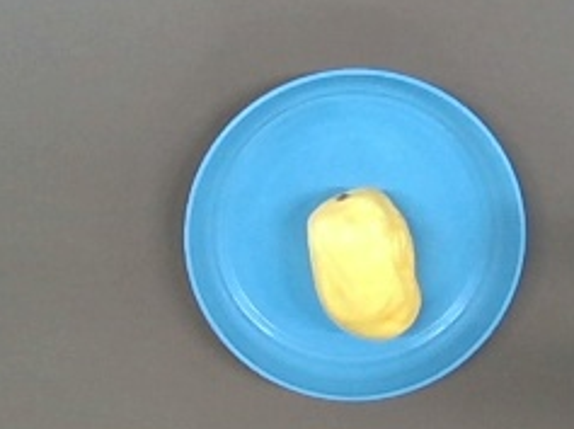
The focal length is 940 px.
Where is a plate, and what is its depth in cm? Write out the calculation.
Pixel: (330, 132)
Edge pixels: (185, 236), (524, 236)
Size in pixels = 524 - 185 = 339 px
Real size ≈ 19.6 cm
Depth = focal length · real size / size in pixels = 940 · 19.6 / 339 = 54.3 cm
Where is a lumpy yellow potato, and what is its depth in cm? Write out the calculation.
Pixel: (357, 233)
Edge pixels: (352, 191), (375, 337)
Size in pixels = √((375 - 352)² + (337 - 191)²) = 148 px
Real size ≈ 8.4 cm
Depth = focal length · real size / size in pixels = 940 · 8.4 / 148 = 53.4 cm
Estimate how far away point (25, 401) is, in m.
0.580
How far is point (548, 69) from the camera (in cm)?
54.7
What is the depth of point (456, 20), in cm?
54.1
